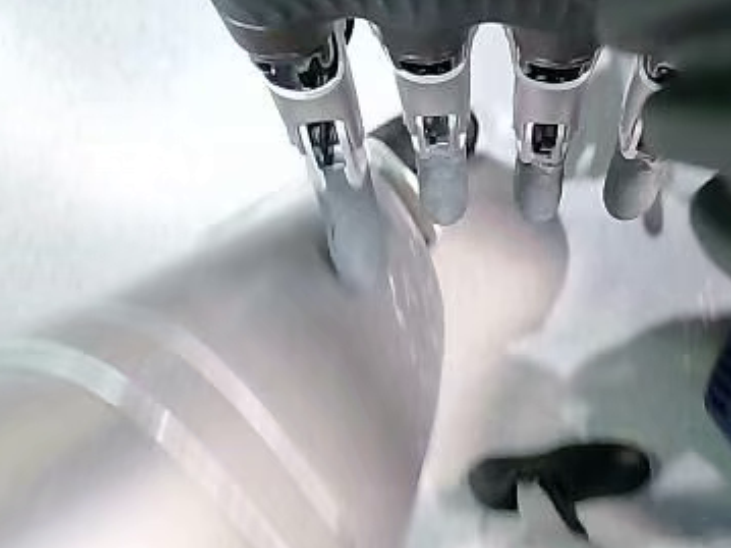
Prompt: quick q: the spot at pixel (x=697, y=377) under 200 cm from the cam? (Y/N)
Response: Y

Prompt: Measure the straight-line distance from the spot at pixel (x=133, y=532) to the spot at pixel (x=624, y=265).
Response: 58.4 cm

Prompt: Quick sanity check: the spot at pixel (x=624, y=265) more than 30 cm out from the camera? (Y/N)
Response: Y

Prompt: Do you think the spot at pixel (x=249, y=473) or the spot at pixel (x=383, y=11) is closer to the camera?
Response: the spot at pixel (x=383, y=11)

